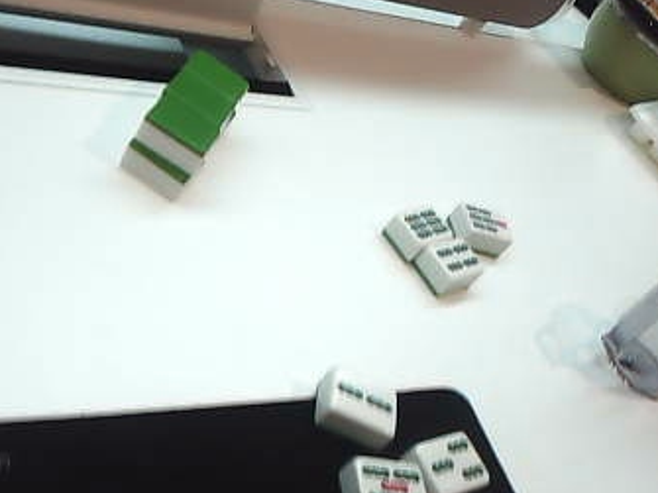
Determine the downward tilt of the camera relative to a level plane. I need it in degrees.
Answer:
37
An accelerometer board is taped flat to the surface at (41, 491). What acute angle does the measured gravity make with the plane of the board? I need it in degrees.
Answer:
89
